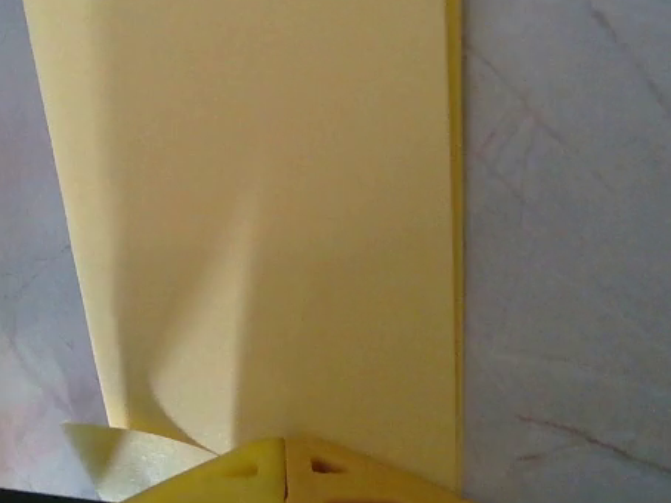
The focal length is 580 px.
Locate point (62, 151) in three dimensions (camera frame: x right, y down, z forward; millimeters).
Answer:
(-59, -22, 121)

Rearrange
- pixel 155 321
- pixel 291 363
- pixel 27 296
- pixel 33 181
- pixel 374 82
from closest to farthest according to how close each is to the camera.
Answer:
pixel 374 82 < pixel 291 363 < pixel 155 321 < pixel 33 181 < pixel 27 296

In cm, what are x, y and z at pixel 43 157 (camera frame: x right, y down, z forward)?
(-7.1, -2.3, 13.4)

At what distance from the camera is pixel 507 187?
0.060m

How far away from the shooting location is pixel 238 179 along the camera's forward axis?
8.5 cm

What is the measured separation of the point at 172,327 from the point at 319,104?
2.23 inches

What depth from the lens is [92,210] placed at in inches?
4.65

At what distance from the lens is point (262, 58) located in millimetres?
76

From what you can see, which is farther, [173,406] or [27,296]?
[27,296]

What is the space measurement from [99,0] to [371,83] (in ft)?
0.197

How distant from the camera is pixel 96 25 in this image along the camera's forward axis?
9.9 cm

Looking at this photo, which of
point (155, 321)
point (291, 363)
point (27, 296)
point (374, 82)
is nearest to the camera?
point (374, 82)

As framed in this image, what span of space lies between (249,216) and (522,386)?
4.4cm

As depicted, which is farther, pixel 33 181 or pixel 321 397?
pixel 33 181

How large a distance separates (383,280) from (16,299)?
0.149m

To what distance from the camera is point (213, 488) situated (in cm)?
7.2

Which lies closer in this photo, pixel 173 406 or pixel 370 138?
pixel 370 138

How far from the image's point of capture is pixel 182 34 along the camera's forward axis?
0.085 meters

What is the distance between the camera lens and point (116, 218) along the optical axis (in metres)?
0.112

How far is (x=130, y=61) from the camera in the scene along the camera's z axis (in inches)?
3.74

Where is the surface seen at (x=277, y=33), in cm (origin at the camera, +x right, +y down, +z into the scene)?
(-0.7, -2.8, 7.3)

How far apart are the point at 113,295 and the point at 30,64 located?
57 mm
